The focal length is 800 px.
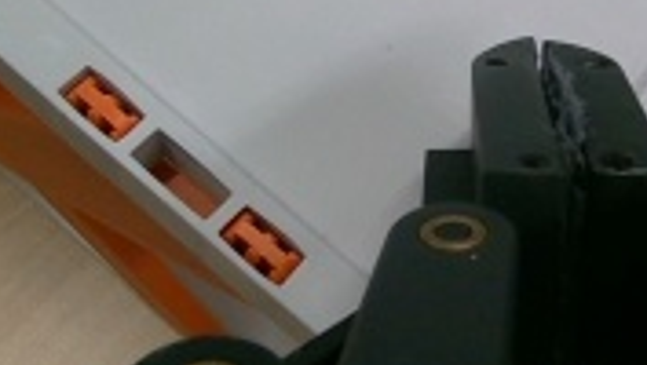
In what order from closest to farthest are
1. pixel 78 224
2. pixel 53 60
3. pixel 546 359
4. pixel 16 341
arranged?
pixel 546 359
pixel 53 60
pixel 78 224
pixel 16 341

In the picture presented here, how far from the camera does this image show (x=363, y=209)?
0.107m

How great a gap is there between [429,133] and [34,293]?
0.193 m

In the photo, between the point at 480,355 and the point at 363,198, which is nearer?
the point at 480,355

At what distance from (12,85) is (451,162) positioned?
6.0cm

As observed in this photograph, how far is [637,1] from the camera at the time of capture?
0.125m

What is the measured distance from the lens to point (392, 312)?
0.209 feet

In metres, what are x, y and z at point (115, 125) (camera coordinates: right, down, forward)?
(-0.025, -0.007, 0.105)

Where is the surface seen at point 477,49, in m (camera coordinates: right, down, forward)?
(0.023, -0.020, 0.115)

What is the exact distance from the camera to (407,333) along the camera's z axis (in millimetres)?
61

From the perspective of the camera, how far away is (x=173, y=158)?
109 mm

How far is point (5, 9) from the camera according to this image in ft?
0.354

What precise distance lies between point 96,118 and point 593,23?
0.248 ft

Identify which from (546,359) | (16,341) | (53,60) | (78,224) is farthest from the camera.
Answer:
(16,341)

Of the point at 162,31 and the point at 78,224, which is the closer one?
the point at 162,31

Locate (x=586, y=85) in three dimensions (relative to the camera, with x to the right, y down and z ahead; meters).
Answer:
(0.031, -0.011, 0.089)

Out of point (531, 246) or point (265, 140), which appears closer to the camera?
point (531, 246)

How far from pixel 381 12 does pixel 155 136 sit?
0.038m

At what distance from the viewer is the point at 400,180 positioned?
0.362 ft

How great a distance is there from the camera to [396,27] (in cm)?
11.9

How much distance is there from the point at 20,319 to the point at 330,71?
181 mm

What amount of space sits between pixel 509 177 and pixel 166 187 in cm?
4.7

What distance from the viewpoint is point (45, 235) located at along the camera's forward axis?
10.63 inches
